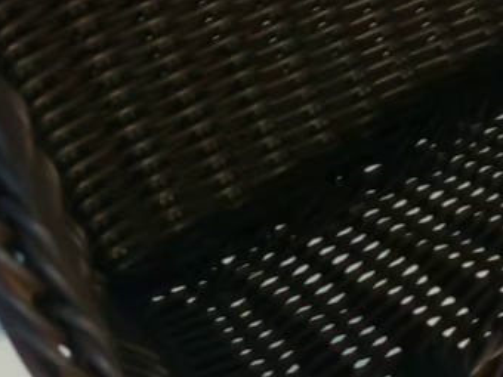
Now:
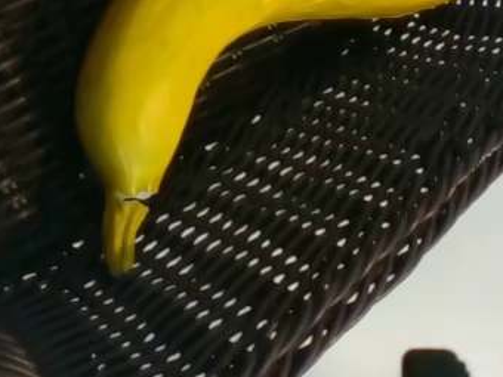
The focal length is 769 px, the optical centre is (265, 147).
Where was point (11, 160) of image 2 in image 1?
[171, 171]
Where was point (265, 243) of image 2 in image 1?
[422, 279]
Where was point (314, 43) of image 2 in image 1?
[491, 64]
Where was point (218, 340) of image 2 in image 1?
out of view
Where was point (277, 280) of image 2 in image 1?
[432, 322]
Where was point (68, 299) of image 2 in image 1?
[214, 318]
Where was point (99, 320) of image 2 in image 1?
[243, 343]
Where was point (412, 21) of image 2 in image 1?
out of view
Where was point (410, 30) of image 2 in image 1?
out of view
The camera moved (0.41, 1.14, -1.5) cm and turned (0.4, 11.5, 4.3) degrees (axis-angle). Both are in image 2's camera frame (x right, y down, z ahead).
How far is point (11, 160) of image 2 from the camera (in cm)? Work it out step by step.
In image 1: (171, 171)
Lens distortion: small
Without the rotation = (171, 171) rotated by (-0.4, -11.5, -4.3) degrees = (11, 191)
Parallax in y = 191 − 160 = 31 px
Pixels from centre = 191 − 147 = 44 px
Depth = (focal length × move down − pixels from centre × move ahead) / parallax = (769 × 1.14 − 44 × (-1.5)) / 31 = (876.66 − (-66)) / 31 = 942.66 / 31 = 30.4 cm
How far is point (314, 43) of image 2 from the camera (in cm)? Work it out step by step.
In image 1: (491, 64)
Lens distortion: small
Without the rotation = (491, 64) rotated by (-0.4, -11.5, -4.3) degrees = (324, 62)
Parallax in y = 62 − 43 = 19 px
Pixels from centre = 62 − 147 = -85 px
Depth = (focal length × move down − pixels from centre × move ahead) / parallax = (769 × 1.14 − (-85) × (-1.5)) / 19 = (876.66 − 127.5) / 19 = 749.16 / 19 = 39.4 cm
